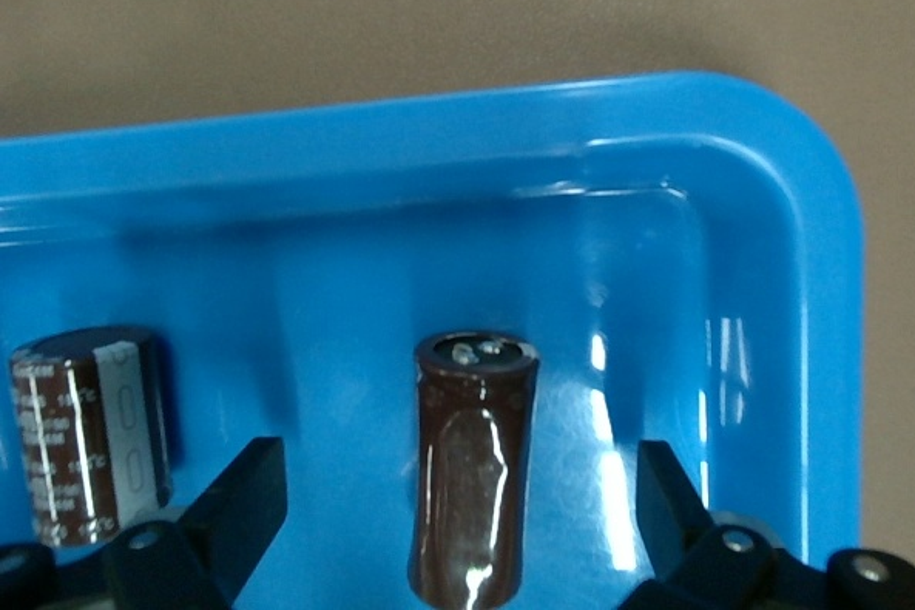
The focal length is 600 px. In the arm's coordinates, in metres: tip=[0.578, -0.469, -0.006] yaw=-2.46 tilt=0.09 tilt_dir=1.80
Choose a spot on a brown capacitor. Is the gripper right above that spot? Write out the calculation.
Brown capacitor: at (471, 479)
Spot straight below the gripper: (461, 472)
Error right in the picture ≈ 0.006 m
Error up in the picture ≈ 0.015 m
Picture right, in the arm's axes = (cos(yaw), sin(yaw)) = (cos(-2.46), sin(-2.46)) = (-0.777, -0.630)
Picture up, in the arm's axes = (-sin(yaw), cos(yaw)) = (0.630, -0.777)
Move = error right × picture right + error up × picture up = 0.006 × (-0.777, -0.630) + 0.015 × (0.630, -0.777) = (0.005, -0.015) m
New position = tip + move = (0.578, -0.469) + (0.005, -0.015) = (0.583, -0.484) m
Distance to move = √(0.005² + (-0.015)²) = 0.016 m
Lined up (within 0.02 m)? 0.016 < 0.02, so yes
